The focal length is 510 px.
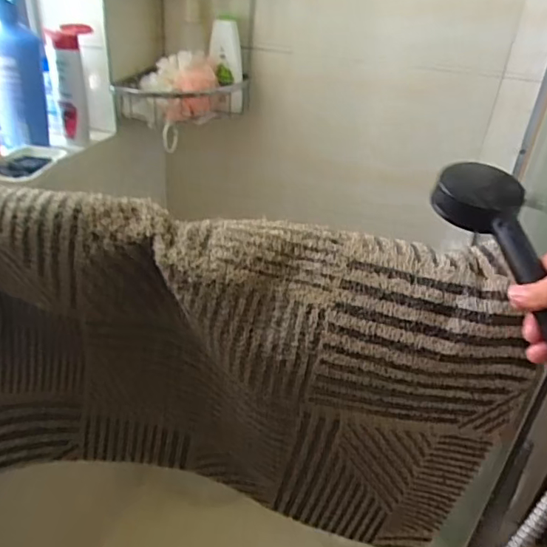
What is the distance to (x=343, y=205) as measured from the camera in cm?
109.7

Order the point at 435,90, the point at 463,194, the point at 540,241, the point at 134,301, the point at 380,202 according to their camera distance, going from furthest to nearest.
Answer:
the point at 380,202 > the point at 435,90 > the point at 540,241 > the point at 134,301 > the point at 463,194

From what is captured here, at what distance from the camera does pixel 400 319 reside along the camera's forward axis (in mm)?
551

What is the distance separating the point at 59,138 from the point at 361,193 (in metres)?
0.597

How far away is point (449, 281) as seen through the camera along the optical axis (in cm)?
55.2

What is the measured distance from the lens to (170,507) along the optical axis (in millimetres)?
1244

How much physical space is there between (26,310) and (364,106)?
2.294ft

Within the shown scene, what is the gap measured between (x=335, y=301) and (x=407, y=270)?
85 mm

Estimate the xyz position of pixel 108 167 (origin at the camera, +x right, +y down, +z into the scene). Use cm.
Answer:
(-32.7, -21.0, 101.3)

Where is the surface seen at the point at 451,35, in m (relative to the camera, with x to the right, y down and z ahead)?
(0.306, -0.411, 0.882)

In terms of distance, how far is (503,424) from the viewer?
61.0cm

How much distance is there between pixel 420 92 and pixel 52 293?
2.389 feet

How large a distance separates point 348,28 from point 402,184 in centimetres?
31.2

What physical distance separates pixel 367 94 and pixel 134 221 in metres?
0.589

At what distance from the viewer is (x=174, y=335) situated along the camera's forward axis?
2.245 ft

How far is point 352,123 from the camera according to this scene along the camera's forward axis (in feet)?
3.307

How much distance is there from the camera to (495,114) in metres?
0.921

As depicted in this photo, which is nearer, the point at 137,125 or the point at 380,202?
the point at 137,125

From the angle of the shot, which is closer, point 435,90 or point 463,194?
point 463,194

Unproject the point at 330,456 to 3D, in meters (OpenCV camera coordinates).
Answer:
(0.074, 0.240, 0.671)

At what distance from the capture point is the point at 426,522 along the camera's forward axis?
736 mm

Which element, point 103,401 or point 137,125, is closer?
point 103,401

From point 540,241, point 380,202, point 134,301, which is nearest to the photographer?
point 134,301
